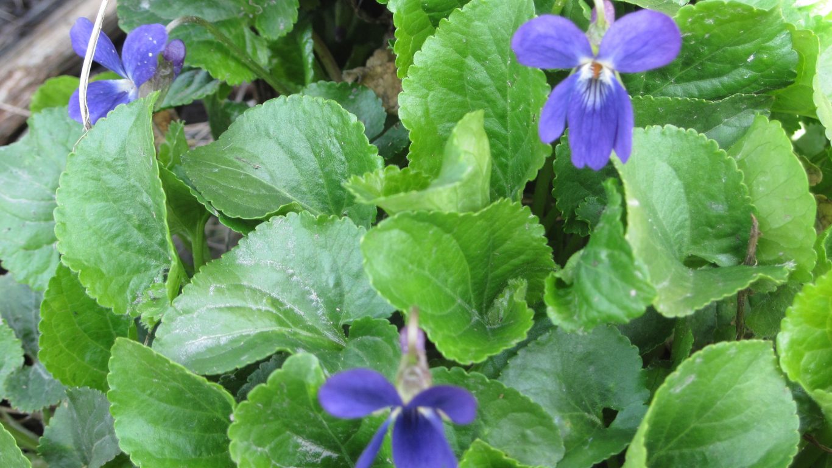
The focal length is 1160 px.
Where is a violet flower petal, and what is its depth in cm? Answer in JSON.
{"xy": [592, 122], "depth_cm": 14.3}
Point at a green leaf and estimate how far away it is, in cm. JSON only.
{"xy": [273, 295], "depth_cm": 15.7}
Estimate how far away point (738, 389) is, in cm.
14.4
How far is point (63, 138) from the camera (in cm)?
21.3
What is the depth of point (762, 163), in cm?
15.4
